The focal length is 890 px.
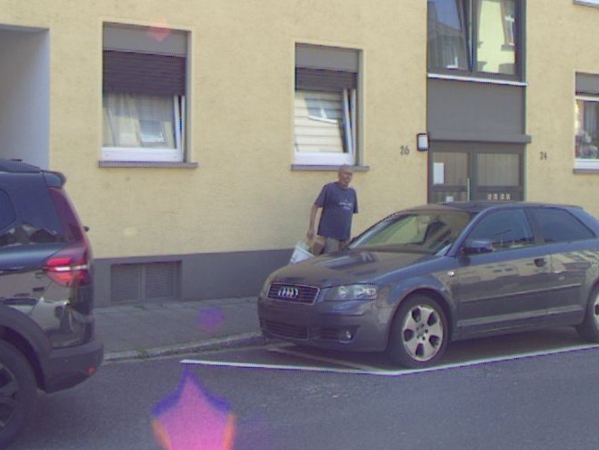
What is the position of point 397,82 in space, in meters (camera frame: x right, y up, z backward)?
(1.42, 2.02, -13.29)

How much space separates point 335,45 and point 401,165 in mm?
2018

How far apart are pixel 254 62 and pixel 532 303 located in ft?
15.7

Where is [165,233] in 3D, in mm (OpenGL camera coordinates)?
(-1675, -100, -10875)

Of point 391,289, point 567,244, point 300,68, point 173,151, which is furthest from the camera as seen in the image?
point 300,68

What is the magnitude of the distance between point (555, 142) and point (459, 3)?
2.81 m

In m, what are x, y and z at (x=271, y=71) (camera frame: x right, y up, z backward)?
(-0.40, 1.97, -11.83)

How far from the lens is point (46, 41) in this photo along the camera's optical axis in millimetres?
9755

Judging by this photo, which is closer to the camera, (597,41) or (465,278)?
(465,278)

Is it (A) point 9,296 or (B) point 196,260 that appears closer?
(A) point 9,296

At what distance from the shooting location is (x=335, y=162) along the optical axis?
449 inches

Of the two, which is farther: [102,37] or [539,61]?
[539,61]

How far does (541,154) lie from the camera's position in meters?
15.4

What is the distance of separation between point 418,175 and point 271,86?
9.77 ft

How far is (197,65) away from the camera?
11109mm

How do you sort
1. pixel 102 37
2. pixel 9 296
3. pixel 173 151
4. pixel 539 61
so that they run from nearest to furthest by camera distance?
pixel 9 296 → pixel 102 37 → pixel 173 151 → pixel 539 61

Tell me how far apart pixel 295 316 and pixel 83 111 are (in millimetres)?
3812

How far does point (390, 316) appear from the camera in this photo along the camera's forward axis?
7.80m

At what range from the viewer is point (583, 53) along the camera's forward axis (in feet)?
52.5

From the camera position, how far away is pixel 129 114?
428 inches

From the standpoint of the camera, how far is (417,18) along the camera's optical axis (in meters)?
13.5

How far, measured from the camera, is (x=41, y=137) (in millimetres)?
9865

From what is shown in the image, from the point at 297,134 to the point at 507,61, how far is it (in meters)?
4.46
